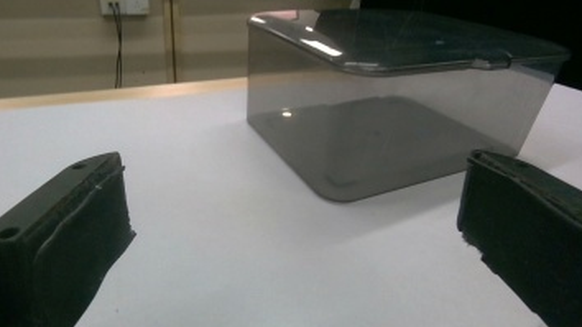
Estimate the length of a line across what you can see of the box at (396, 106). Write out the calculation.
Actual span ≈ 25.5 cm
Opposite edges: (247, 103), (539, 109)
Span in the image = √((539 − 247)² + (109 − 103)²) = 292 px
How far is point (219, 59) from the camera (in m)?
1.605
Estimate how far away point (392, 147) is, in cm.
24.7
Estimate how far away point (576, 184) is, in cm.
29.8
